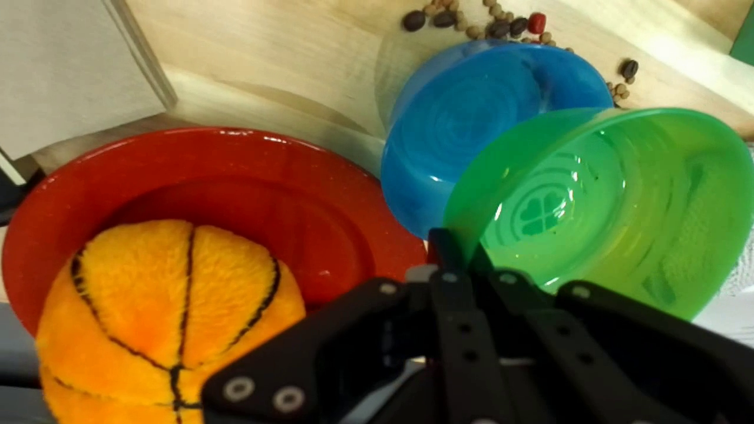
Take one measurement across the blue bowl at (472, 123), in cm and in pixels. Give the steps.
Actual span ≈ 10.0 cm
Opposite edges: (381, 182), (565, 50)
Span in pixels = √((565 − 381)² + (182 − 50)²) = 226 px
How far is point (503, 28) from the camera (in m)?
0.217
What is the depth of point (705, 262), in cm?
18.0
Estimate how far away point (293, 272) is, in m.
0.307
